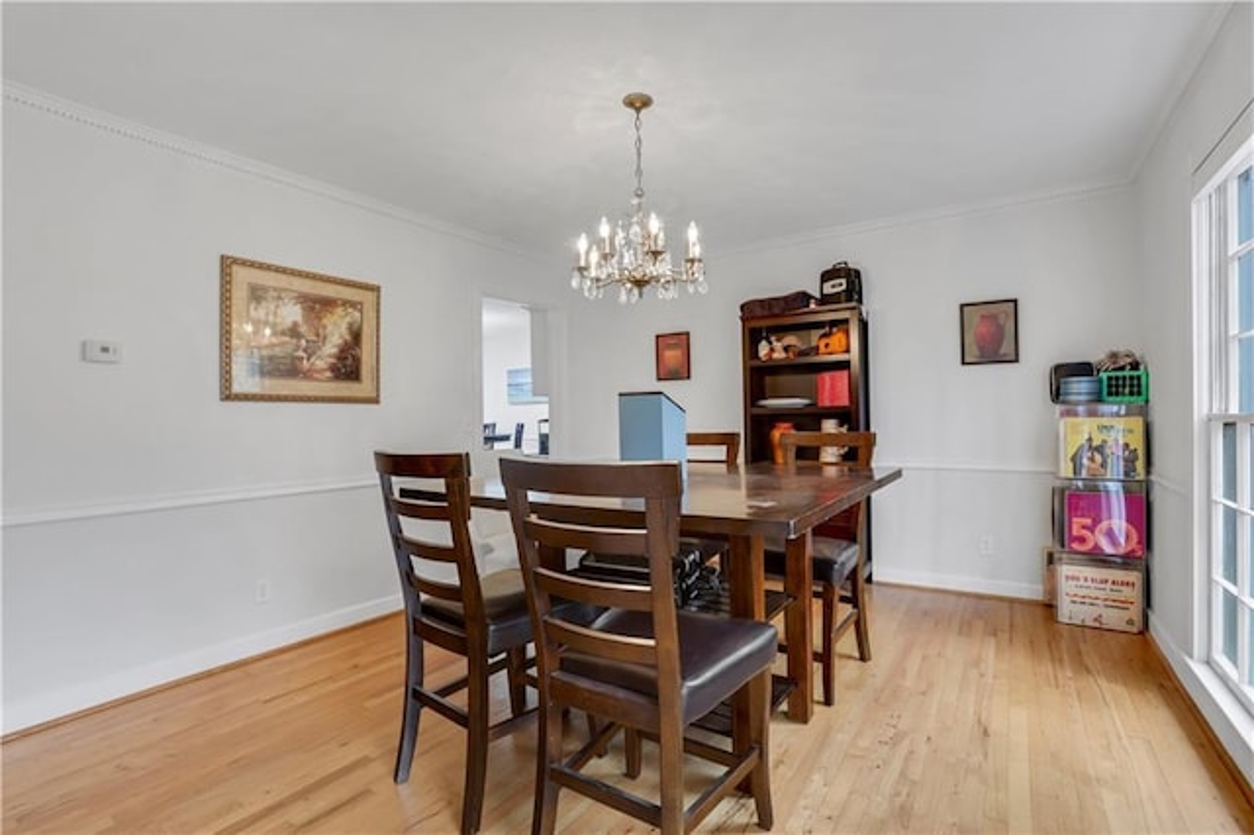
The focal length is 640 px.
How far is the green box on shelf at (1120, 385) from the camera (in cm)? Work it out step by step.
Endpoints: (1100, 385), (1149, 385)
True size ≈ 24.2 cm
Size in the image = 1149 - 1100 = 49 px
Depth = focal length · true size / size in the image = 640 · 24.2 / 49 = 316.1 cm
